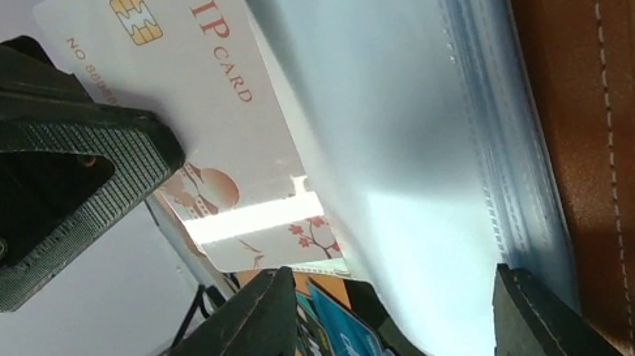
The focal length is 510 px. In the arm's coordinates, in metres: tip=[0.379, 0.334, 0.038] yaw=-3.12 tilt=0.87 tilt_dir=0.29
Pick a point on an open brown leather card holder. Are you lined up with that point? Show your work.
Open brown leather card holder: at (604, 64)
Where the gripper would land if lowered straight down: (444, 255)
Error right in the image ≈ 0.016 m
Error up in the image ≈ 0.049 m
Image right, in the arm's axes = (cos(yaw), sin(yaw)) = (cos(-3.12), sin(-3.12)) = (-1.000, -0.022)
Image up, in the arm's axes = (-sin(yaw), cos(yaw)) = (0.022, -1.000)
Move = error right × image right + error up × image up = 0.016 × (-1.000, -0.022) + 0.049 × (0.022, -1.000) = (-0.015, -0.049) m
Target = tip + move = (0.379, 0.334) + (-0.015, -0.049) = (0.364, 0.285) m
Length of the move = √((-0.015)² + (-0.049)²) = 0.051 m
Lined up (within 0.02 m)? 0.051 ≥ 0.02, so no
